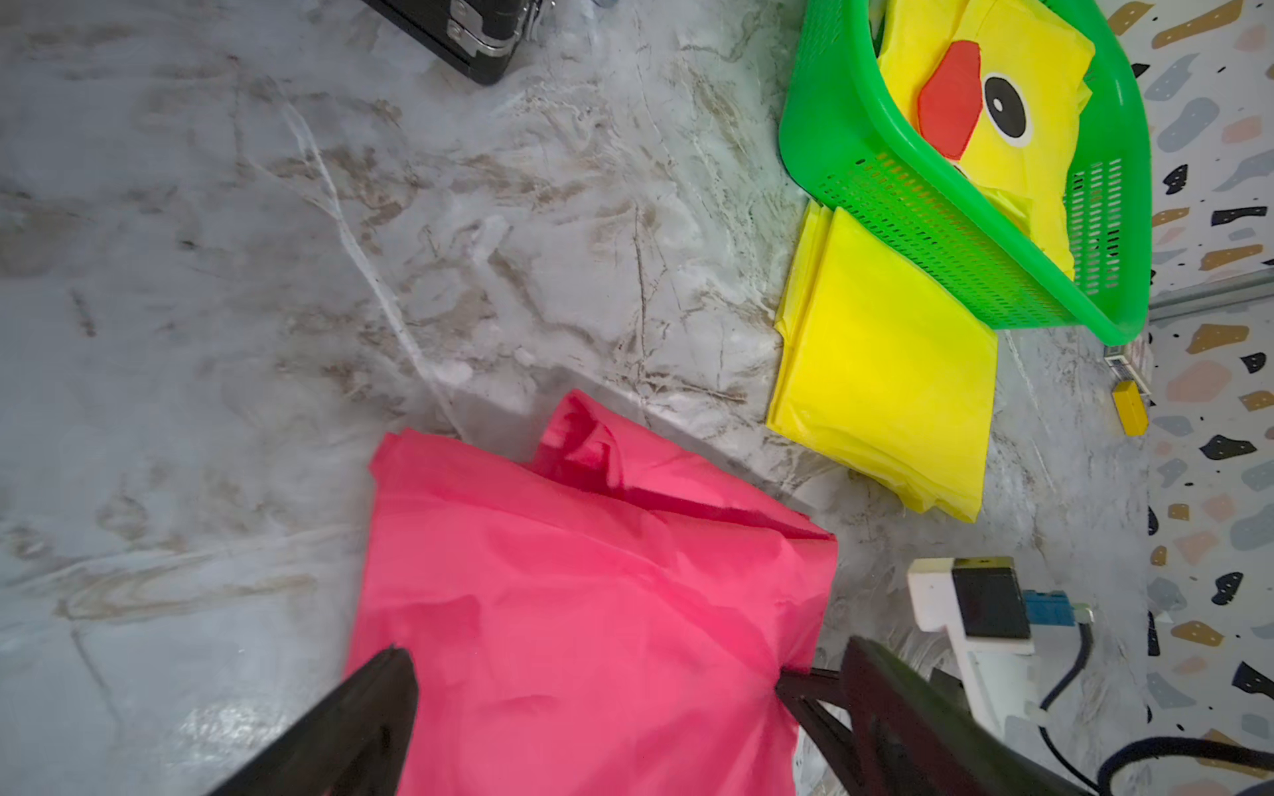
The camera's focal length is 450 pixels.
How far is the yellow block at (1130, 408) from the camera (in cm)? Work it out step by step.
Real size: about 6.6 cm
Edge pixels: (1122, 381), (1139, 435)
Apparent size = sqrt((1139 - 1122)^2 + (435 - 381)^2) = 57 px
Depth = focal length * real size / apparent size = 450 * 6.6 / 57 = 52.1 cm
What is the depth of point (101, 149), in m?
0.174
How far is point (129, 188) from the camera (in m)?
0.176
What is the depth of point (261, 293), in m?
0.192
